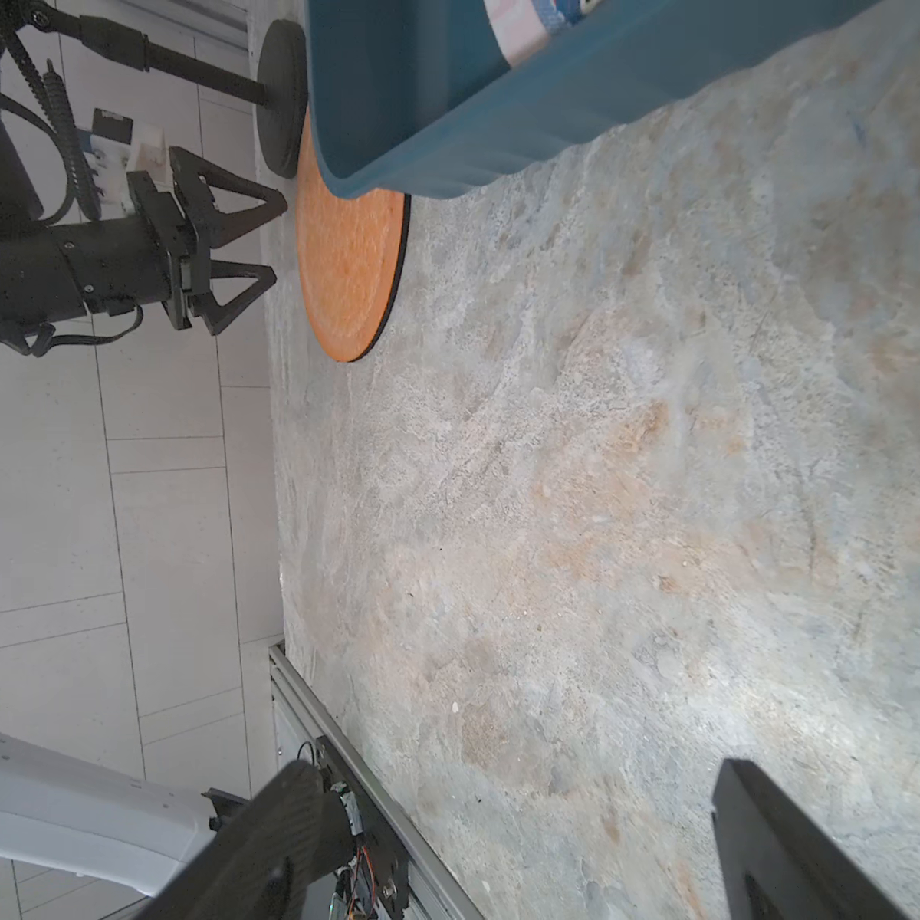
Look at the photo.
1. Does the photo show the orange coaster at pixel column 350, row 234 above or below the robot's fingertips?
above
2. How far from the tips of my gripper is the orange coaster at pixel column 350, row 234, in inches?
16.1
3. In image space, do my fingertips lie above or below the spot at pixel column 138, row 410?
below
